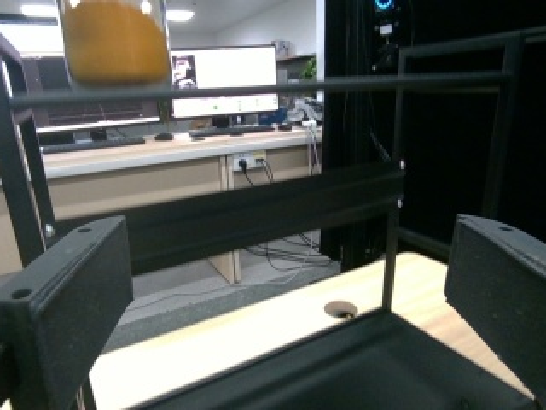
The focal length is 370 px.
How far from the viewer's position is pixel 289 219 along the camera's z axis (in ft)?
1.154

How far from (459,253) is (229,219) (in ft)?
0.783

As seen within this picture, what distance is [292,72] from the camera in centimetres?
505.7

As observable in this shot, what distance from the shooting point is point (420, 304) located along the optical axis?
1.738 feet

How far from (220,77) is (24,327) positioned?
6.215 feet

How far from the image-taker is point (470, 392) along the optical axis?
0.352 meters

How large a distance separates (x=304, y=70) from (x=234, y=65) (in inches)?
120.89

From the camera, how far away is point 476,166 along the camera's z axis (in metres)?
1.169

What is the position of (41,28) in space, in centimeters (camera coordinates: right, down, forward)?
(-210.6, -160.9, 327.2)

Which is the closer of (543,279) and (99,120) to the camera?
(543,279)

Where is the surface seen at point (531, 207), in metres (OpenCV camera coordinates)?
(0.712, 0.007, 1.042)

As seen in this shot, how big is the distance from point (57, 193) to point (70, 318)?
1.503m

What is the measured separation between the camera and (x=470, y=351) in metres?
0.445

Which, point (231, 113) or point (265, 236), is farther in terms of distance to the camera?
point (231, 113)

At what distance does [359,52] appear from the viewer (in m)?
1.286

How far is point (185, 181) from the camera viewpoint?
63.31 inches

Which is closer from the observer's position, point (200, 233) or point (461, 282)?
point (461, 282)
